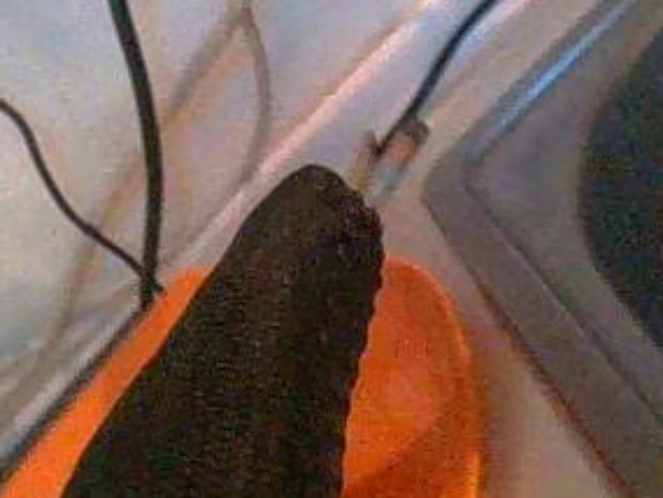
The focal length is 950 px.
Operator: Say which is nearer to the lens: the surface at (x=496, y=296) or the surface at (x=333, y=15).
Robot: the surface at (x=496, y=296)
Operator: I want the one farther from the camera, the surface at (x=447, y=12) or the surface at (x=203, y=322).
Robot: the surface at (x=447, y=12)
Operator: For this image, determine the depth of the surface at (x=38, y=33).
Robot: 16.7 inches
Operator: What's the depth to the surface at (x=289, y=359)?
Robot: 3.0 inches
Operator: Give me the direct distance from the surface at (x=496, y=296) to the surface at (x=38, y=33).
Robot: 9.3 inches
Operator: I want to know how far the surface at (x=510, y=310) is from the camera.
Robot: 13.0 inches
